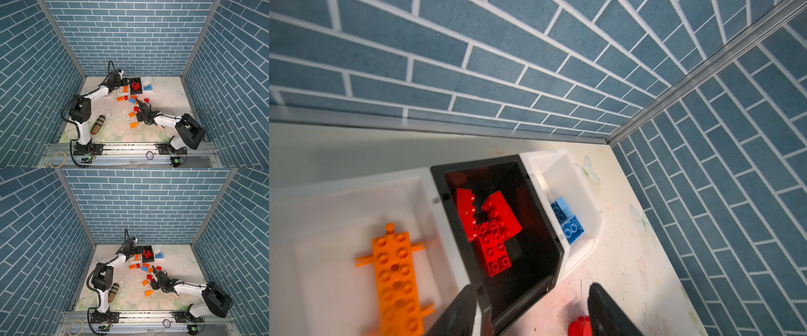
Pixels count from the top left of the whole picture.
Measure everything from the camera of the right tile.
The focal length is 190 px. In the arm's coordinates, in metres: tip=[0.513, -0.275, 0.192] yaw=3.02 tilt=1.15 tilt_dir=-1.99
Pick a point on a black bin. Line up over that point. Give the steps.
Black bin: pixel (540, 229)
Going straight down, the gripper lands at: (448, 303)
Offset right in the picture ≈ 0.087 m
Offset up in the picture ≈ 0.080 m
Picture right, in the arm's axes = (cos(yaw), sin(yaw)) = (cos(3.02), sin(3.02)) = (-0.993, 0.121)
Picture up, in the arm's axes = (-sin(yaw), cos(yaw)) = (-0.121, -0.993)
Move = offset right * picture right + offset up * picture up = 0.087 * (-0.993, 0.121) + 0.080 * (-0.121, -0.993) = (-0.096, -0.069) m
New position = tip + move = (0.513, -0.275) + (-0.096, -0.069) = (0.417, -0.344) m
Distance to move = sqrt((-0.096)^2 + (-0.069)^2) = 0.118 m
Lined up to begin with (within 0.02 m)? 0.118 >= 0.02, so no
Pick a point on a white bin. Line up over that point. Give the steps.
White bin: pixel (563, 181)
Going straight down, the gripper lands at: (448, 303)
Offset right in the picture ≈ 0.158 m
Offset up in the picture ≈ 0.190 m
Picture right, in the arm's axes = (cos(yaw), sin(yaw)) = (cos(3.02), sin(3.02)) = (-0.993, 0.121)
Picture up, in the arm's axes = (-sin(yaw), cos(yaw)) = (-0.121, -0.993)
Move = offset right * picture right + offset up * picture up = 0.158 * (-0.993, 0.121) + 0.190 * (-0.121, -0.993) = (-0.180, -0.170) m
New position = tip + move = (0.513, -0.275) + (-0.180, -0.170) = (0.333, -0.445) m
Distance to move = sqrt((-0.180)^2 + (-0.170)^2) = 0.248 m
Lined up to begin with (within 0.02 m)? 0.248 >= 0.02, so no
